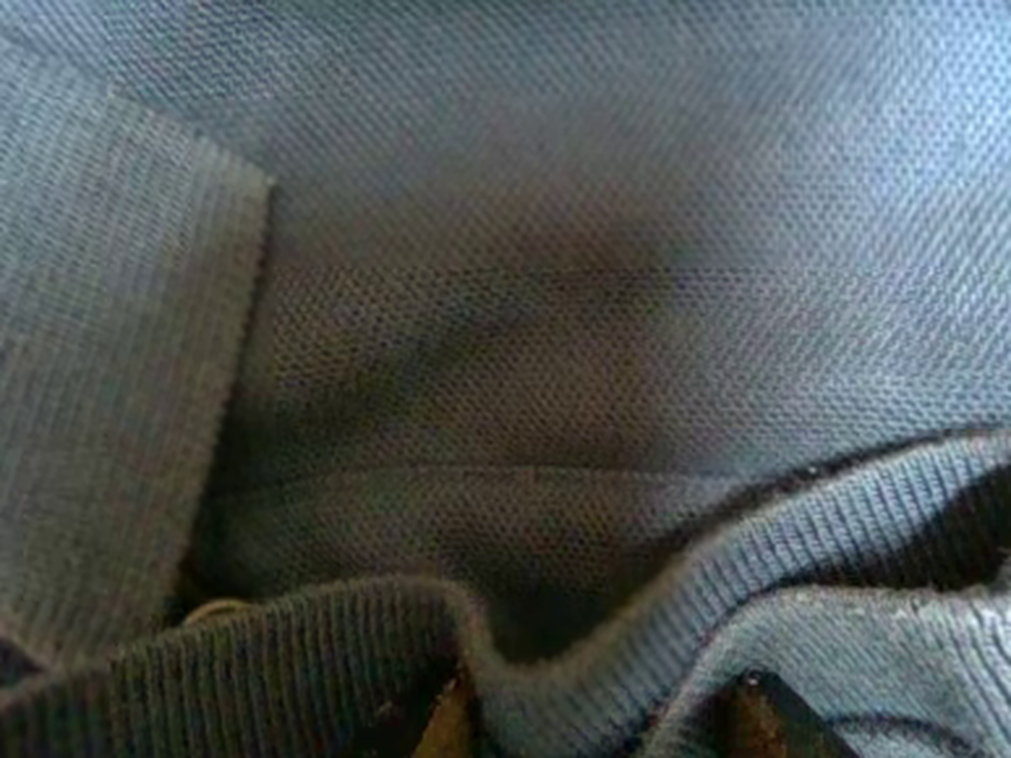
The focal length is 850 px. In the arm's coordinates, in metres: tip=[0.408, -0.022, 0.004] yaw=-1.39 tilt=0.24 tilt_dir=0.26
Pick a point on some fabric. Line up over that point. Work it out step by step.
Fabric: at (756, 220)
Where the gripper would land: (603, 705)
Offset right in the image ≈ 0.016 m
Offset up in the image ≈ 0.053 m
Image right, in the arm's axes = (cos(yaw), sin(yaw)) = (cos(-1.39), sin(-1.39)) = (0.180, -0.984)
Image up, in the arm's axes = (-sin(yaw), cos(yaw)) = (0.984, 0.180)
Move = offset right × image right + offset up × image up = 0.016 × (0.180, -0.984) + 0.053 × (0.984, 0.180) = (0.055, -0.006) m
Target = tip + move = (0.408, -0.022) + (0.055, -0.006) = (0.463, -0.028) m
Distance to move = √(0.055² + (-0.006)²) = 0.055 m
Already lined up (within 0.02 m)? 0.055 ≥ 0.02, so no
